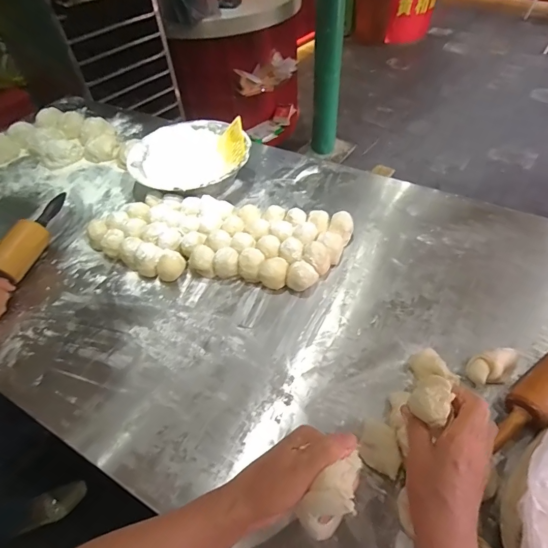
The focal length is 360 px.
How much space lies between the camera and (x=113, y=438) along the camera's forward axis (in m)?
0.514

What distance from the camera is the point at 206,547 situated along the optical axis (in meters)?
0.321

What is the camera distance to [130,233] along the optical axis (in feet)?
2.407

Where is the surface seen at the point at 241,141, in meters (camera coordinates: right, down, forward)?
(-0.076, -0.308, 0.848)

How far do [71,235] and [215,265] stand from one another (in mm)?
385

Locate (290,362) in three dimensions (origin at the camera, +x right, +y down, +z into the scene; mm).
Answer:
(26, 140, 574)

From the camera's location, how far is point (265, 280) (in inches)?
25.94

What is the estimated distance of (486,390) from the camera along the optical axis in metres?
0.533

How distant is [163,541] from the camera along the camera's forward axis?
1.052 feet

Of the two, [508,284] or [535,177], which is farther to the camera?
[535,177]

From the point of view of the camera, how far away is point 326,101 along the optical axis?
2.128 meters

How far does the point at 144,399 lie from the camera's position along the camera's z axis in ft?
1.798

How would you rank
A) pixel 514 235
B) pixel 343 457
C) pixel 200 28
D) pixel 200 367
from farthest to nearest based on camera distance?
1. pixel 200 28
2. pixel 514 235
3. pixel 200 367
4. pixel 343 457

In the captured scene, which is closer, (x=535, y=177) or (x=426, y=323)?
(x=426, y=323)

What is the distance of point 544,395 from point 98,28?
6.465 ft

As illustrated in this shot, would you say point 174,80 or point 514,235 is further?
point 174,80

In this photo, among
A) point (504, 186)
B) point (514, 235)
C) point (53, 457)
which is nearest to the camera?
point (514, 235)

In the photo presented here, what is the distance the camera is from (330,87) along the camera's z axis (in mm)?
2072

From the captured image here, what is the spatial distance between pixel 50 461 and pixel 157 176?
95.7 centimetres

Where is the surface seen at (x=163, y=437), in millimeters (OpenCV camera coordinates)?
(-153, 229, 508)

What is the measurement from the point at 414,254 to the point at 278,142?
6.102ft

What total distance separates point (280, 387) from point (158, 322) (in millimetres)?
248

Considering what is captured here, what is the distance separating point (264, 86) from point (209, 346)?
1.870 m
